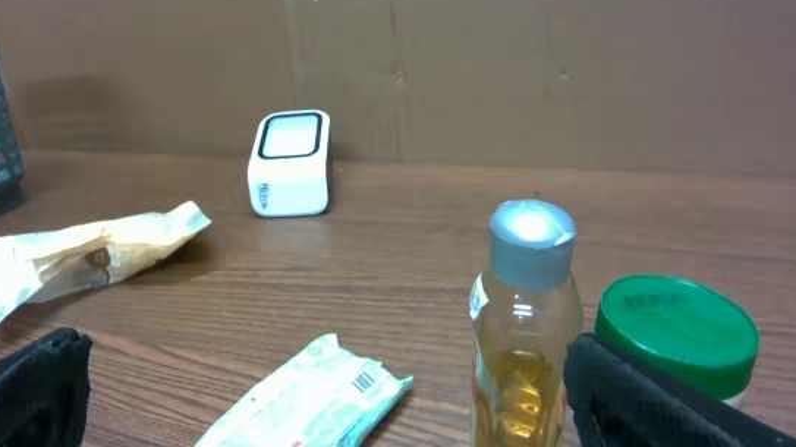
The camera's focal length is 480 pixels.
What would you say the width of the white barcode scanner is?
Answer: Roughly 9.2 centimeters.
The white barcode scanner vs the green-white packet, which is nearer the lens?
Answer: Looks like the green-white packet.
Identify the one closer to the camera: the green-lidded jar or the yellow bottle.
Answer: The yellow bottle, I think.
